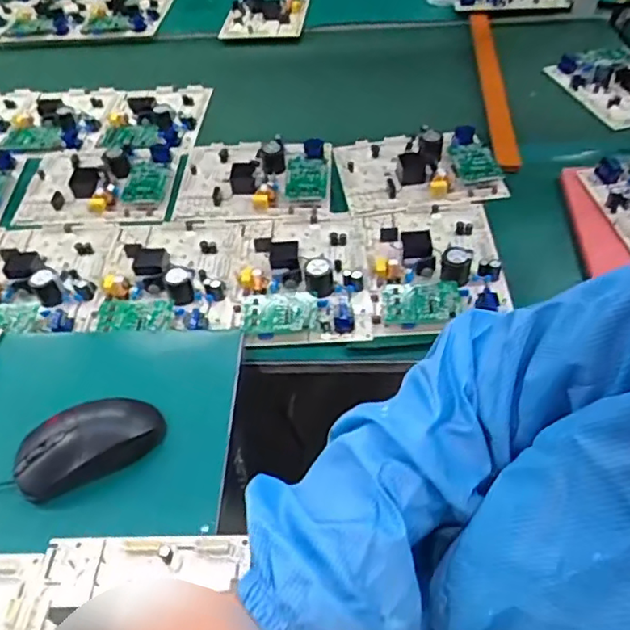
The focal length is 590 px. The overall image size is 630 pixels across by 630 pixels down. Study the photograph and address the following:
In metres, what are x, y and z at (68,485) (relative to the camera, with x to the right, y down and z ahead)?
(-0.186, 0.128, 0.445)

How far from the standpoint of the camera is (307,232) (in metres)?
0.671

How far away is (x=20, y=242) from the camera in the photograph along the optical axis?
2.243ft

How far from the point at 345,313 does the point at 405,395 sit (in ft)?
0.601

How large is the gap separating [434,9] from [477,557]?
1.044 metres

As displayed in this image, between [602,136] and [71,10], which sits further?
[71,10]

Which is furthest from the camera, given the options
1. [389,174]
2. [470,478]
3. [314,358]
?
[389,174]

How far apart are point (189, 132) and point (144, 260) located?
27.7cm

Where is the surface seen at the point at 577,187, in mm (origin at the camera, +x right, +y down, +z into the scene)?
(303, -147, 682)

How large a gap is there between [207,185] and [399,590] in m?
0.554

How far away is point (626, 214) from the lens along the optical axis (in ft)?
2.084

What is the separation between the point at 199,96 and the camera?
0.904 metres

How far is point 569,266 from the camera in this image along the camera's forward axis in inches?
25.07

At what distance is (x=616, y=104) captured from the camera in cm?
82.0

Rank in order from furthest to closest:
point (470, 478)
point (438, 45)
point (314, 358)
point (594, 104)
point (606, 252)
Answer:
point (438, 45), point (594, 104), point (606, 252), point (314, 358), point (470, 478)

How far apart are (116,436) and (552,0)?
1.036m

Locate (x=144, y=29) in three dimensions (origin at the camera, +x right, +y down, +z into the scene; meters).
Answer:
(-0.302, -0.505, 1.046)

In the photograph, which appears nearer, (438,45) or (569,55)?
(569,55)

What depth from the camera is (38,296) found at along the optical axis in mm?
625

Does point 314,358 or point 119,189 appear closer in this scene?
point 314,358

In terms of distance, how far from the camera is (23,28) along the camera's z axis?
1053 millimetres

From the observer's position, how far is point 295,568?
30.4 centimetres

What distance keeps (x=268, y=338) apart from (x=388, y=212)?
0.222 m
